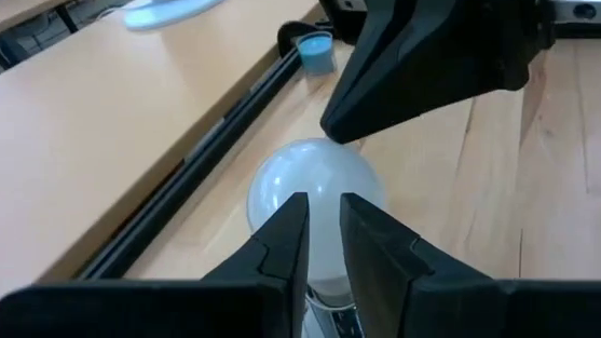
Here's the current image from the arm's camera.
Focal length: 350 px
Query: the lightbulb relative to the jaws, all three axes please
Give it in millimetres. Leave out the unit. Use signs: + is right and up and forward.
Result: [-2, 3, 25]
